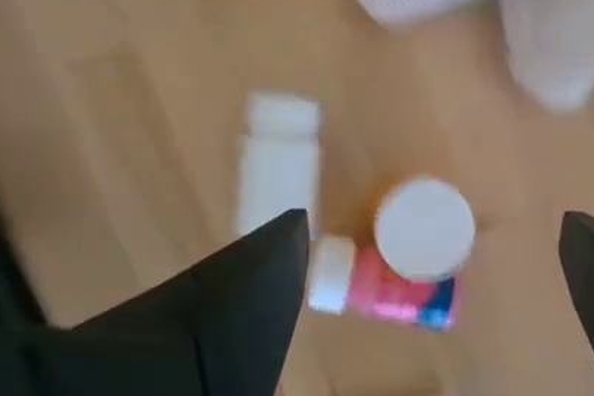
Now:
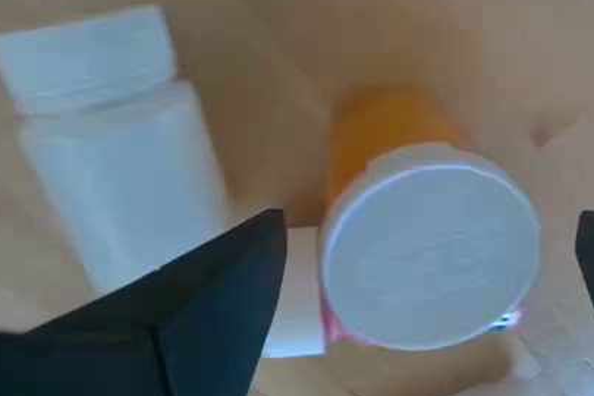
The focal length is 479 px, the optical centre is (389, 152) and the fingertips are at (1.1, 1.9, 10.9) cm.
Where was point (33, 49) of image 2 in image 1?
[273, 102]
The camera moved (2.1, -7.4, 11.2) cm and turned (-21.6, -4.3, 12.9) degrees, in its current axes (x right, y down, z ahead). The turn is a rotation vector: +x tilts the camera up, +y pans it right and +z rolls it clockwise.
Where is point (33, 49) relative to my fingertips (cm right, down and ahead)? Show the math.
Match in image 1: (273, 102)
Lens distortion: small
Without the rotation = (273, 102) rotated by (21.6, 4.3, -12.9) degrees = (270, -66)
Shift in x = 270 − 33 = 237 px
Pixels from centre = 270 − 389 = -119 px
Depth = (focal length × move right − pixels from centre × move ahead) ÷ shift = (479 × 2.1 − (-119) × 11.2) ÷ 237 = (1005.9 − (-1332.8)) ÷ 237 = 2338.7 ÷ 237 = 9.9 cm
Right of the camera = (x − centre x) × depth ÷ focal length = (33 − 389) × 9.9 ÷ 479 = -7.4 cm
Down from the camera = (y − centre y) × depth ÷ focal length = (49 − 152) × 9.9 ÷ 479 = -2.1 cm
Offset = (right, down, depth) − fingertips = (-7.4, -2.1, 9.9) − (1.1, 1.9, 10.9) = (-8.5, -4.0, -1.0) cm
Between the fingers? no
